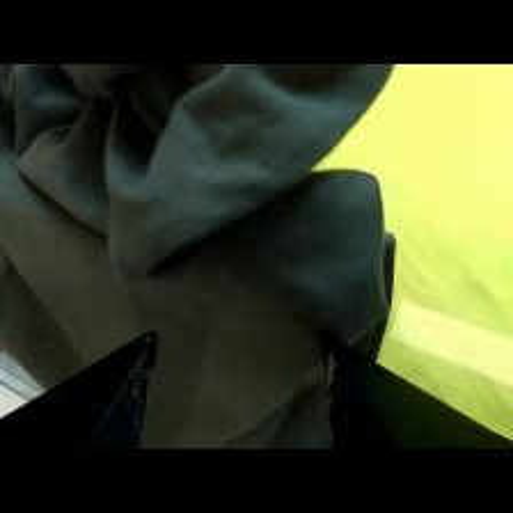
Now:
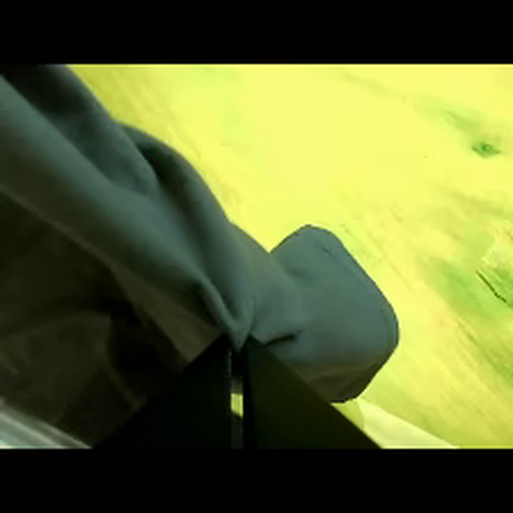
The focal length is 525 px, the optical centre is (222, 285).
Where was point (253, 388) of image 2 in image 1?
on the gripper
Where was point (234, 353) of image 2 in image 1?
on the gripper
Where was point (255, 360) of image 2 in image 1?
on the gripper
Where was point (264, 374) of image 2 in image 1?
on the gripper
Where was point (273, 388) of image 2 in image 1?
on the gripper
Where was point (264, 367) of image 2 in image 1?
on the gripper
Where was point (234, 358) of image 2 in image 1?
on the gripper
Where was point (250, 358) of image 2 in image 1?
on the gripper
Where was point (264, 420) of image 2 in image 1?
on the gripper
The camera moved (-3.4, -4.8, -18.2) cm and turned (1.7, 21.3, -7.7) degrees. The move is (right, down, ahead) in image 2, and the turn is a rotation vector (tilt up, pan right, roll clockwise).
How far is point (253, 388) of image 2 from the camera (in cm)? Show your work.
In image 1: it moves with the camera, so can't triangulate
Estimated depth ≈ 12.6 cm
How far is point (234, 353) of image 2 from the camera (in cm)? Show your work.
In image 1: it moves with the camera, so can't triangulate
Estimated depth ≈ 15.0 cm
